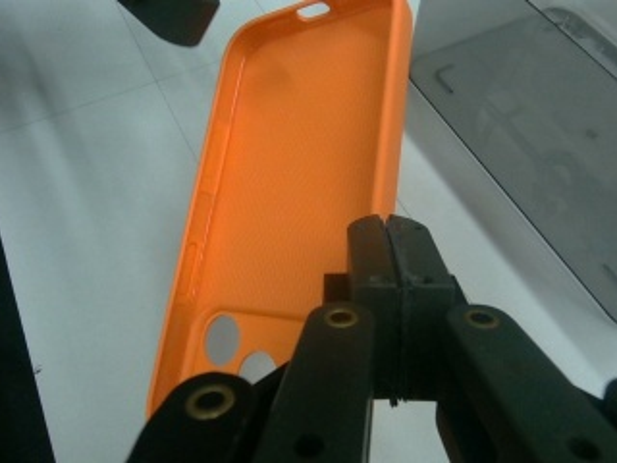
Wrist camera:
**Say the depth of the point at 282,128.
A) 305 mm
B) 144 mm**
B)

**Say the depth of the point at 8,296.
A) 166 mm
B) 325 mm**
B)

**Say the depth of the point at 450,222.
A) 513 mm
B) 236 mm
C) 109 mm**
B)

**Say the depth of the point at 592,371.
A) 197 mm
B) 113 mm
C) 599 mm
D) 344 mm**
A)

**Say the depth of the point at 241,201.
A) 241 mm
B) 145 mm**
B)

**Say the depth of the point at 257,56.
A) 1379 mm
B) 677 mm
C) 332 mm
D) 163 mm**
D)

